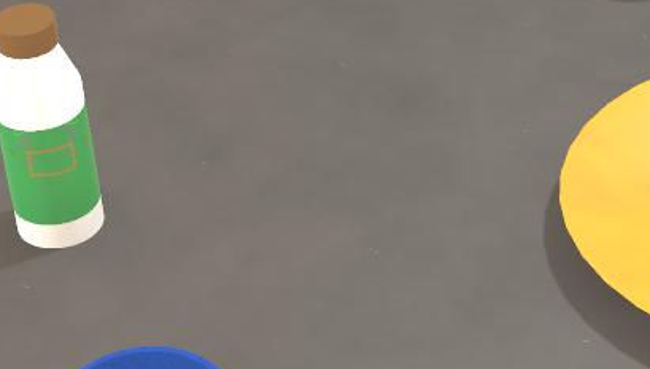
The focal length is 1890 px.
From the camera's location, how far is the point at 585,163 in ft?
3.174

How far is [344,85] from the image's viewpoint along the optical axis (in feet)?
3.520

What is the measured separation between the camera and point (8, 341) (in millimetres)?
910

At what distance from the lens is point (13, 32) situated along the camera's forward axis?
904 millimetres

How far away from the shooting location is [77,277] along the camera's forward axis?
0.947 metres

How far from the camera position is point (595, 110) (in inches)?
40.83

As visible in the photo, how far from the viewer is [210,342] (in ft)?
2.952
